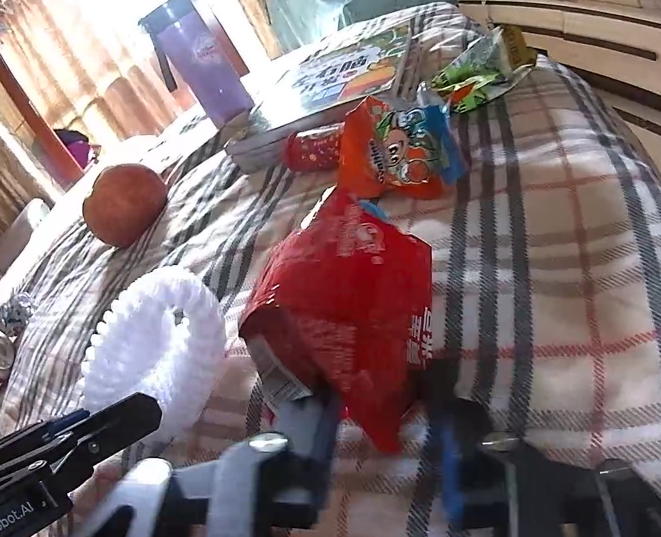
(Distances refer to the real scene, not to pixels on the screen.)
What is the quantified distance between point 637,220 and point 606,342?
0.05 meters

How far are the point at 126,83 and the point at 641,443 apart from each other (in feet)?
12.83

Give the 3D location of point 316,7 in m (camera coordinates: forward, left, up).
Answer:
(1.465, 0.099, 1.158)

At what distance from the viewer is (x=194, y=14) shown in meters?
0.38

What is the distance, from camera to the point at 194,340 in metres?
0.15

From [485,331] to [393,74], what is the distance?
0.731ft

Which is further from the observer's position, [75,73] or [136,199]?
[75,73]

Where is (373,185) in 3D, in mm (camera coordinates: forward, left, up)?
(212, -23, 46)

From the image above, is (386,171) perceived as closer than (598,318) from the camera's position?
No

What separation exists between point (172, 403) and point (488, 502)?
135mm

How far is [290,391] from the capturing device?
3.90 inches

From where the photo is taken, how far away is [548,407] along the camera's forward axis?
0.10 m

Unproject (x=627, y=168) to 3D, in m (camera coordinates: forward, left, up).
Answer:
(0.133, -0.131, 0.046)

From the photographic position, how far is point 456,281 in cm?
14.6

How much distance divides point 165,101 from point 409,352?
150.04 inches

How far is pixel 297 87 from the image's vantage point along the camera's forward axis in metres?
0.35

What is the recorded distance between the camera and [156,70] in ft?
9.98

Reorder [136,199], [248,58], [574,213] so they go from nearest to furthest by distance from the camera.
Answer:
[574,213]
[136,199]
[248,58]

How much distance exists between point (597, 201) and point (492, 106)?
11.6 centimetres

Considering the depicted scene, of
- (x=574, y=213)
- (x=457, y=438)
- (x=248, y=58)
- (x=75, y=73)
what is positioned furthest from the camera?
(x=75, y=73)

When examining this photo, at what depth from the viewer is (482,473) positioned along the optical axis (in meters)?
0.07

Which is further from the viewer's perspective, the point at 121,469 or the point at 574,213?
the point at 121,469

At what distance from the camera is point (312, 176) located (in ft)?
0.88
